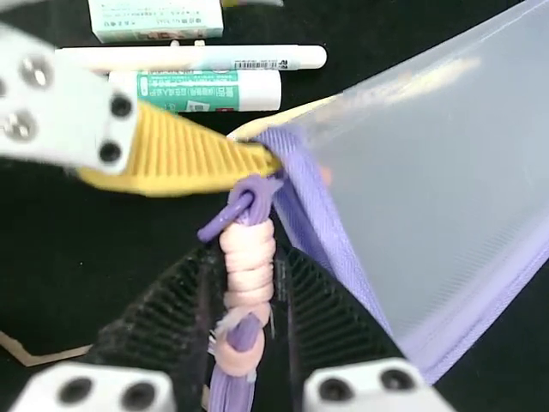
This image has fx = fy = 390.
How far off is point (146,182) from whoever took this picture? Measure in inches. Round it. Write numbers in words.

Four inches.

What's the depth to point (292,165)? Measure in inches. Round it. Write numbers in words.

Five inches.

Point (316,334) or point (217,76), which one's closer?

Point (316,334).

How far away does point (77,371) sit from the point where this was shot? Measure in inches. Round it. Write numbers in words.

Three inches.

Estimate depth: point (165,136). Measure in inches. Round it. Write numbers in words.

Four inches.

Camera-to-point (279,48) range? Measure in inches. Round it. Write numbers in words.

Eight inches.

